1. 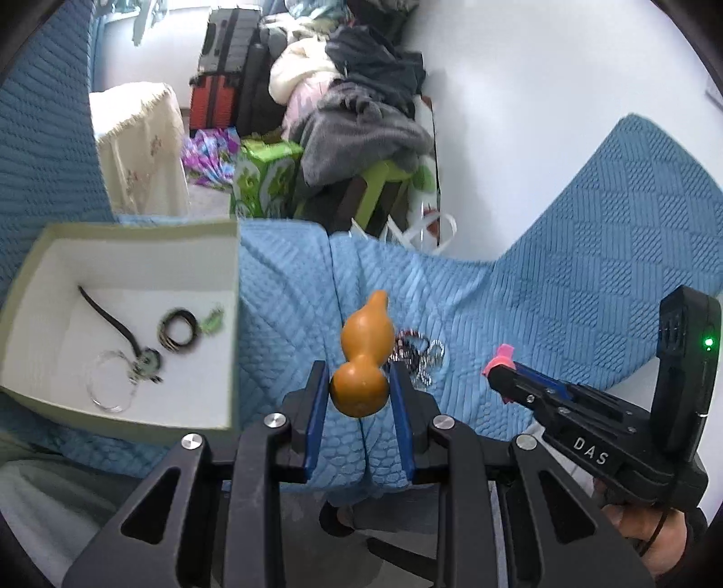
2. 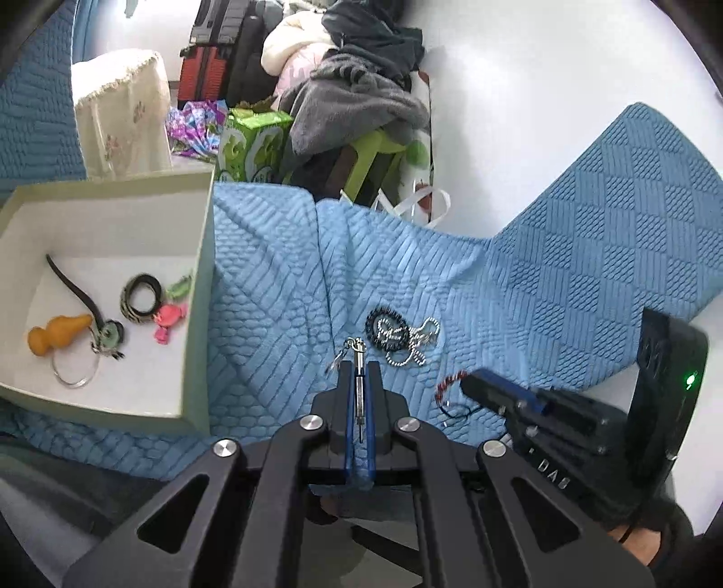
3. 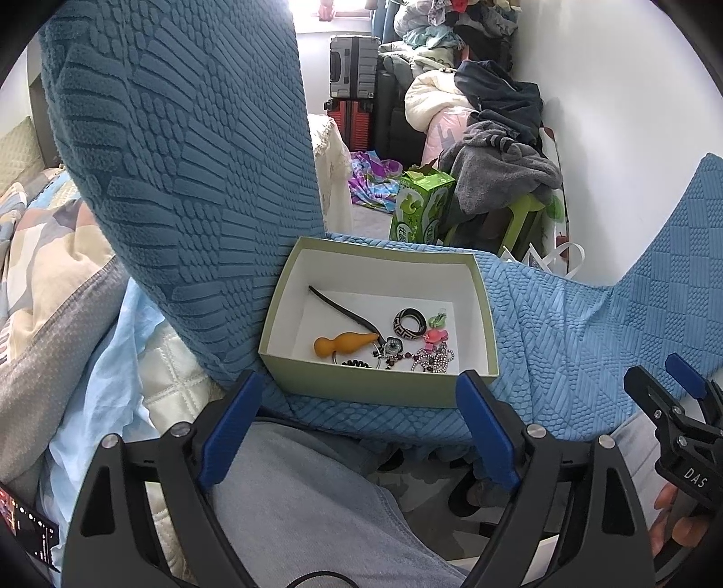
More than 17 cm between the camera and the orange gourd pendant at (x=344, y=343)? Yep.
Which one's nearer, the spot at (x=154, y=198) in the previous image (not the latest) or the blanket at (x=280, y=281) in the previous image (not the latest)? spot at (x=154, y=198) in the previous image (not the latest)
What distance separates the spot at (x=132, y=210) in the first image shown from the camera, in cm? 38.7
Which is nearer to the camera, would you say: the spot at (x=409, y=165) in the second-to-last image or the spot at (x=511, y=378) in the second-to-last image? spot at (x=511, y=378) in the second-to-last image
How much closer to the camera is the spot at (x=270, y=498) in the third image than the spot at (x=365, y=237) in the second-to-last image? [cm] 19.7
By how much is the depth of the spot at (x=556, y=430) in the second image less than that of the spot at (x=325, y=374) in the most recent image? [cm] 15.7
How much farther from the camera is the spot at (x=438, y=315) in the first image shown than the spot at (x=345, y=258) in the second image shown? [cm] 7.8
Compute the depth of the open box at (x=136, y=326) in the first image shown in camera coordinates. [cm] 23.1
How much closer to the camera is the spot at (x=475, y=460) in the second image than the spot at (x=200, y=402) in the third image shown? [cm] 14.7
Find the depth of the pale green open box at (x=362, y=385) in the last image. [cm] 27.8
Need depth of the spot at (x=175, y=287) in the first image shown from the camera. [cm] 26.6
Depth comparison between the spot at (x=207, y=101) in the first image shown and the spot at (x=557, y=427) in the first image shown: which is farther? spot at (x=207, y=101) in the first image shown
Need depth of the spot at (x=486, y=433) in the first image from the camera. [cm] 30.2
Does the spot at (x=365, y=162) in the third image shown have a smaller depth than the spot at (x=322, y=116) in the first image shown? Nope.
